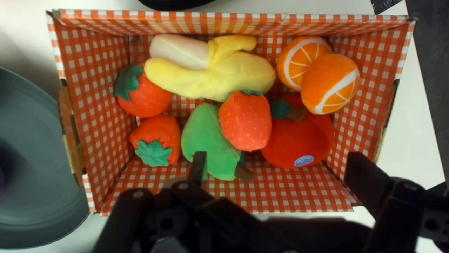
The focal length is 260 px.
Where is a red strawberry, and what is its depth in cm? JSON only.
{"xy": [243, 112], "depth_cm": 22.4}
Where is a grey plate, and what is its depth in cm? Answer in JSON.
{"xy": [44, 209], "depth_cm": 35.3}
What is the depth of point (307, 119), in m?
0.244
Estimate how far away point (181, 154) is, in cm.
30.1
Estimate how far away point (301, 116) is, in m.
0.241
